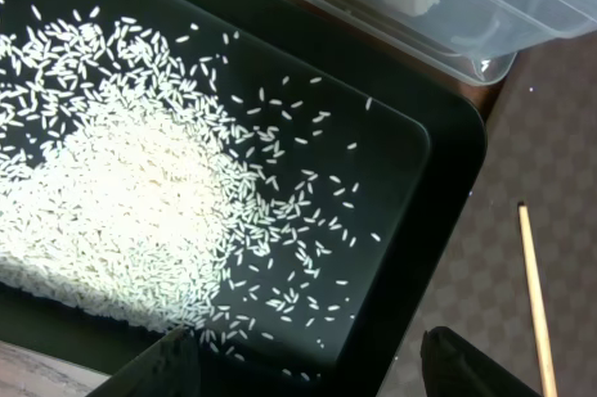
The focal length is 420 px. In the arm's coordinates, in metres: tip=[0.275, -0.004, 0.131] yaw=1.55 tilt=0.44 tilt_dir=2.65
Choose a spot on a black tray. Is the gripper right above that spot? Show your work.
Black tray: at (425, 157)
Where the gripper would land: (252, 247)
Gap right in the picture ~ 0.101 m
Gap up in the picture ~ 0.051 m
Picture right, in the arm's axes = (cos(yaw), sin(yaw)) = (cos(1.55), sin(1.55)) = (0.021, 1.000)
Picture up, in the arm's axes = (-sin(yaw), cos(yaw)) = (-1.000, 0.021)
Move = gap right * picture right + gap up * picture up = 0.101 * (0.021, 1.000) + 0.051 * (-1.000, 0.021) = (-0.049, 0.102) m
Target = tip + move = (0.275, -0.004) + (-0.049, 0.102) = (0.226, 0.098) m
Length of the move = sqrt((-0.049)**2 + 0.102**2) = 0.113 m
Lined up (within 0.02 m)? 0.113 >= 0.02, so no
